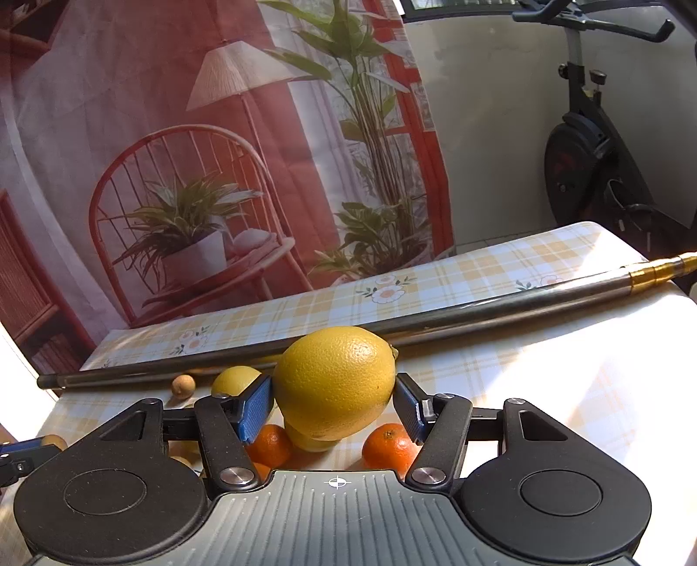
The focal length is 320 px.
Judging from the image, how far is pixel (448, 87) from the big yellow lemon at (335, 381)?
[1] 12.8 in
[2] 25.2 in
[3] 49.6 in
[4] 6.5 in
[3] 49.6 in
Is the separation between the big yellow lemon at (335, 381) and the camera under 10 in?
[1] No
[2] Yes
[2] Yes
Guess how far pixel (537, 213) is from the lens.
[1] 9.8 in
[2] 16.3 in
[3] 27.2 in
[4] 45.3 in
[4] 45.3 in
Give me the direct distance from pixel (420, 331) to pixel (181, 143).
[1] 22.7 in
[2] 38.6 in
[1] 22.7 in
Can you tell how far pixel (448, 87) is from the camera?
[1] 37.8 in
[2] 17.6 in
[1] 37.8 in
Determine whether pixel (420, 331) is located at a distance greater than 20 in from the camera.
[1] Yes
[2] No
[2] No
